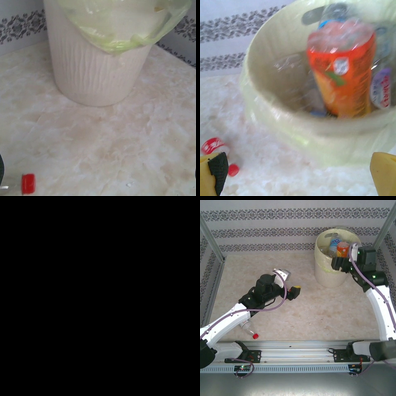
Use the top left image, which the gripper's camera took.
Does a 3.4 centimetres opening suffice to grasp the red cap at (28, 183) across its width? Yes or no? yes
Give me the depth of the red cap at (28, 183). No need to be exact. 30 centimetres
